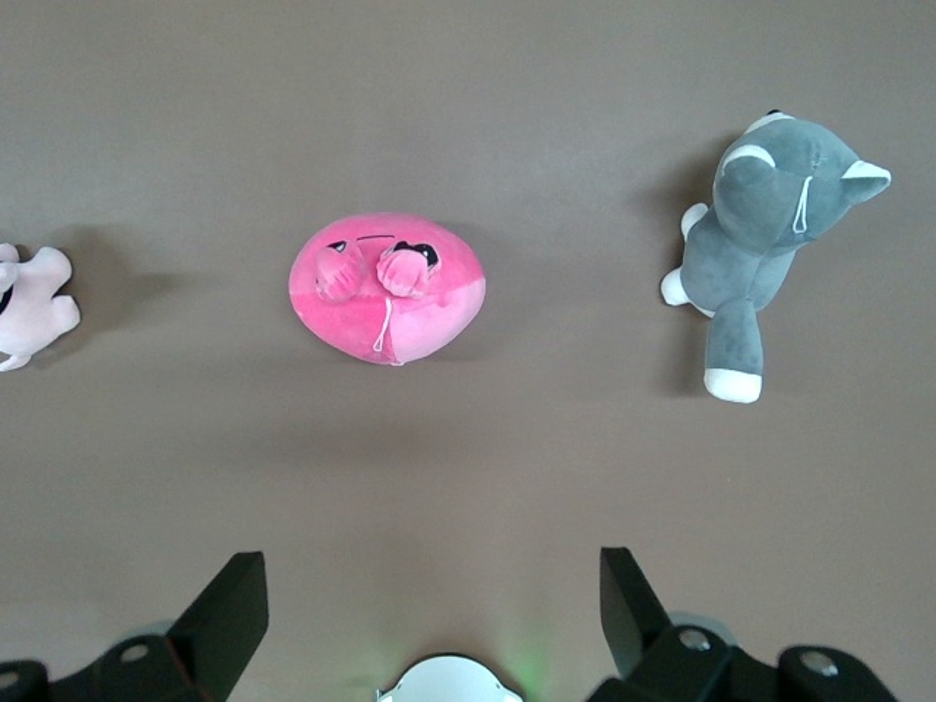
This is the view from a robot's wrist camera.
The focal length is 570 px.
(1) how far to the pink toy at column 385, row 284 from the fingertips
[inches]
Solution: 12.6 inches
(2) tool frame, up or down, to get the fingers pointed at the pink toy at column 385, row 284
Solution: up
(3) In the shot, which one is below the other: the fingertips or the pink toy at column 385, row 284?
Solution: the fingertips
